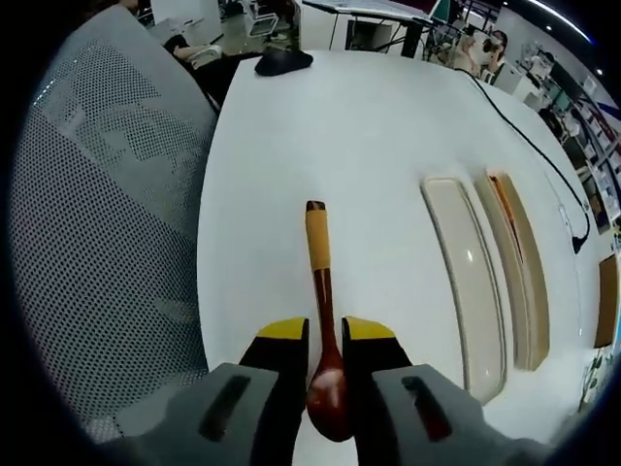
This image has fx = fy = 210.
Of the spot at pixel (366, 202) and the white table at pixel (291, 126), the lower depth value goes to the spot at pixel (366, 202).
Of the spot at pixel (205, 223) and the spot at pixel (265, 59), the lower depth value goes to the spot at pixel (205, 223).
Of the spot at pixel (277, 176) and the spot at pixel (416, 296), the lower depth value goes to the spot at pixel (416, 296).
The Euclidean distance from the spot at pixel (265, 59) to the white table at pixel (291, 126) measures 18 centimeters.
The spot at pixel (174, 358) appears at a camera distance of 11 centimeters.
From the viewpoint of this photo, the spot at pixel (405, 236) is 16 centimeters away.
